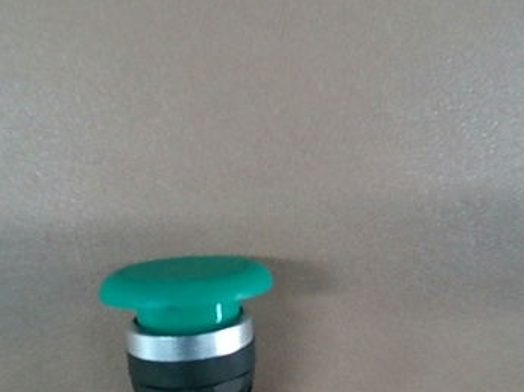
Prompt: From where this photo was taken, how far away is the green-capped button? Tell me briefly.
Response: About 0.128 meters from the camera.

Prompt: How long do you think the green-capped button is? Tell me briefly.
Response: It comes to about 0.037 meters.

